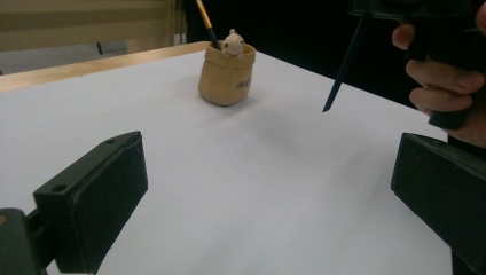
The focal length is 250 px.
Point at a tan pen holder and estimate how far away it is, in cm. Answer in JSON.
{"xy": [225, 79], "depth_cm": 35.0}
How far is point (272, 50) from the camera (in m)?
1.07
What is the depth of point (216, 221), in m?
0.21
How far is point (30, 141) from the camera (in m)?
0.25
